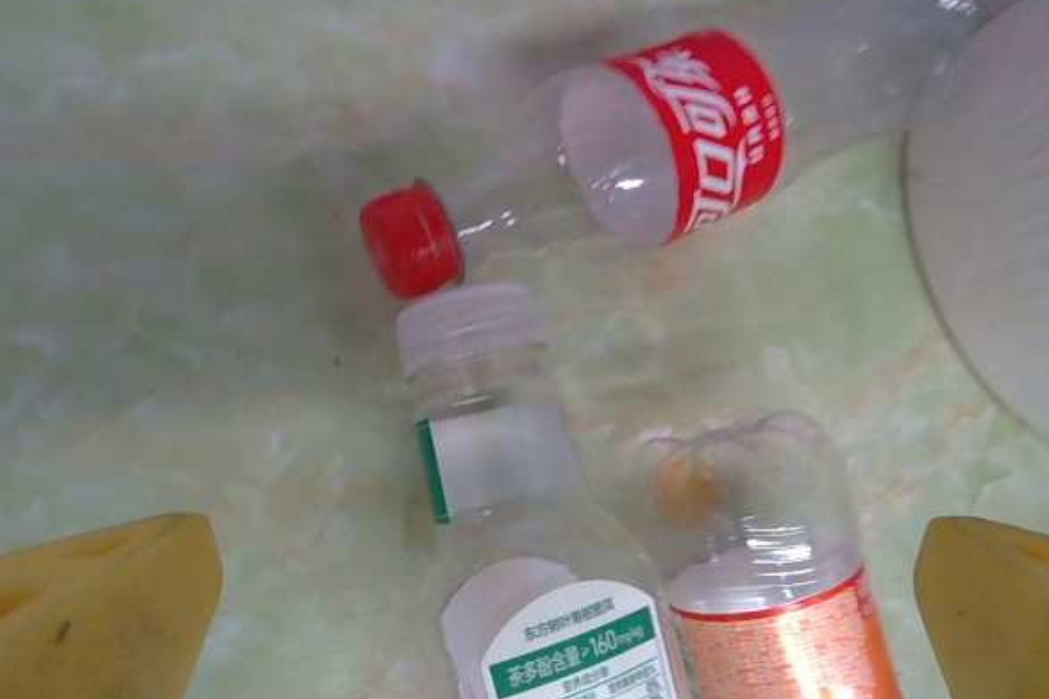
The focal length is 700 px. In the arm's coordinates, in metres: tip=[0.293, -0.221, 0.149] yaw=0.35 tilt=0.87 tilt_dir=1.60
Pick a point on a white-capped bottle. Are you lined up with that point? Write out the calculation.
White-capped bottle: pixel (544, 594)
Spot straight below the gripper: (441, 507)
Gap right in the picture ~ 0.020 m
Gap up in the picture ~ -0.018 m
Picture right, in the arm's axes = (cos(yaw), sin(yaw)) = (cos(0.35), sin(0.35)) = (0.939, 0.343)
Picture up, in the arm's axes = (-sin(yaw), cos(yaw)) = (-0.343, 0.939)
Move = gap right * picture right + gap up * picture up = 0.020 * (0.939, 0.343) + (-0.018) * (-0.343, 0.939) = (0.025, -0.010) m
New position = tip + move = (0.293, -0.221) + (0.025, -0.010) = (0.318, -0.231) m
Length of the move = sqrt(0.025**2 + (-0.010)**2) = 0.027 m
Lined up (within 0.02 m)? 0.027 >= 0.02, so no
